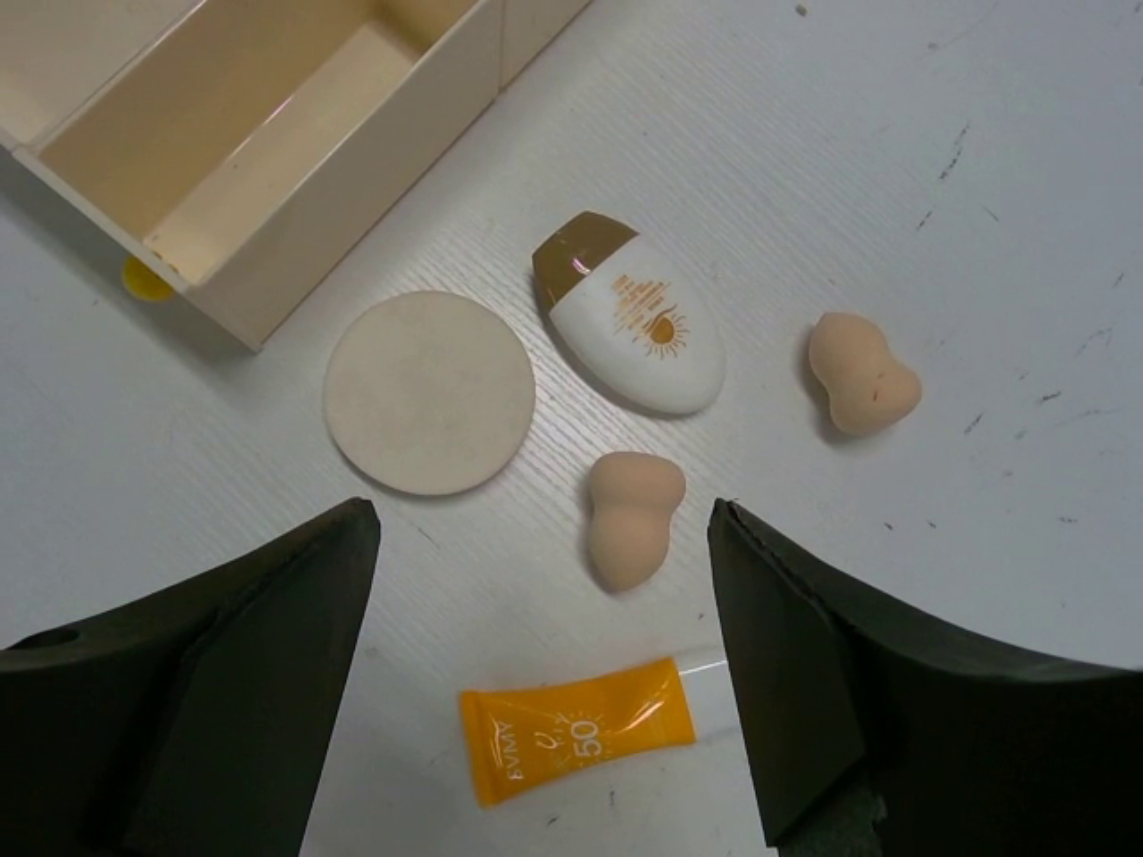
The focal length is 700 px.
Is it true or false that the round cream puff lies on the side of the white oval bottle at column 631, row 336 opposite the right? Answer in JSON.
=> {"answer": "true"}
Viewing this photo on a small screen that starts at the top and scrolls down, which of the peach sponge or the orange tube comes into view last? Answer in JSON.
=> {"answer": "the orange tube"}
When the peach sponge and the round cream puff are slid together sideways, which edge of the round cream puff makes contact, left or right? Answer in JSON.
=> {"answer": "right"}
